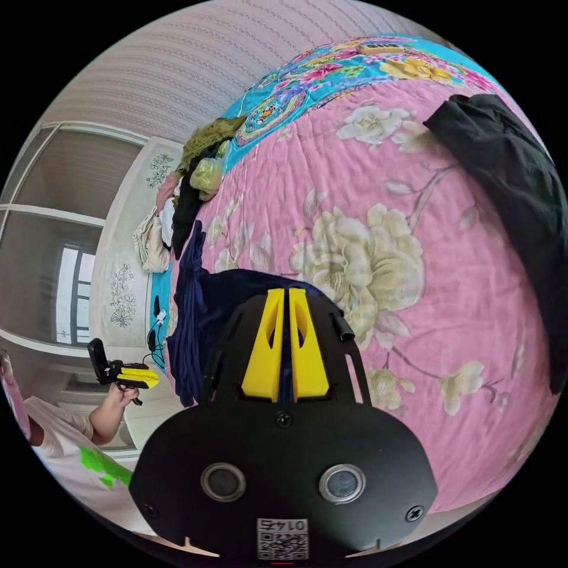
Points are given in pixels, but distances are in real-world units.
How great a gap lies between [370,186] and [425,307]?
170 mm

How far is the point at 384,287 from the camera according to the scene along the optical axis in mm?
169

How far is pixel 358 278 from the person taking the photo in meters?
0.193

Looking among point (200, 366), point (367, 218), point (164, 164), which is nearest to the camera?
point (367, 218)

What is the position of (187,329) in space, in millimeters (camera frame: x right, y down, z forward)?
(-314, 123, 480)

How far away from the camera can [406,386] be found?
0.440 ft

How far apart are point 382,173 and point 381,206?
5.4 centimetres

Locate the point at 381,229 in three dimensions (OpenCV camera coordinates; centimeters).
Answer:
(12.1, -7.6, 17.4)

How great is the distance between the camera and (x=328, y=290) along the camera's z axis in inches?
8.73

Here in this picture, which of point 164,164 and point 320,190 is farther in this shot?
point 164,164

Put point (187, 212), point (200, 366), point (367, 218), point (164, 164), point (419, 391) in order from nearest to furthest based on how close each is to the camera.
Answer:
point (419, 391)
point (367, 218)
point (200, 366)
point (187, 212)
point (164, 164)

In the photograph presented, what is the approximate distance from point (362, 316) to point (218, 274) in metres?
0.318

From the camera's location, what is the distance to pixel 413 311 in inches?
5.73

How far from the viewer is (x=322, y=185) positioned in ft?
0.750

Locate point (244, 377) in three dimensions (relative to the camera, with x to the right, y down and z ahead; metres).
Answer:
(-0.016, 0.036, 0.062)

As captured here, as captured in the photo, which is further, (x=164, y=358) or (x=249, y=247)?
(x=164, y=358)

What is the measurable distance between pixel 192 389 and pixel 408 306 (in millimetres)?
605

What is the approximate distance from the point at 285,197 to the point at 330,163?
0.333ft

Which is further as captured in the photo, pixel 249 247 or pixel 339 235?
pixel 249 247

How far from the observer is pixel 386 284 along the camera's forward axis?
0.168 metres

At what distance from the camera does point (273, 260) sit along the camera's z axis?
0.294 meters

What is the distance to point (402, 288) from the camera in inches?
6.13

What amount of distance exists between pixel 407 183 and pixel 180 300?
2.285ft
